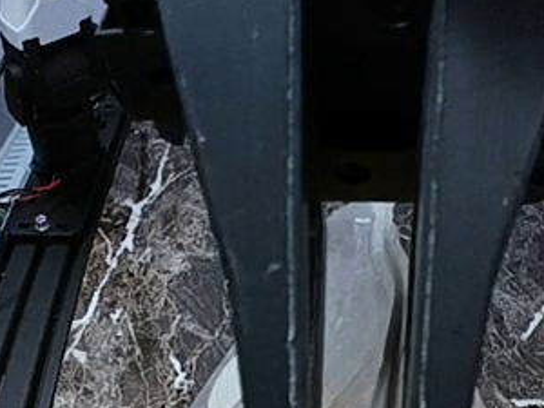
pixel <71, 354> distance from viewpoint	16.0 inches.
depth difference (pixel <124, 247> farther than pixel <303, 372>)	16.3 inches.
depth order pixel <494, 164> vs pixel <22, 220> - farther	Pixel <22, 220>.
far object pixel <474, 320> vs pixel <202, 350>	Pixel <202, 350>.
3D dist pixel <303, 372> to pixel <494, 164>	1.3 inches.
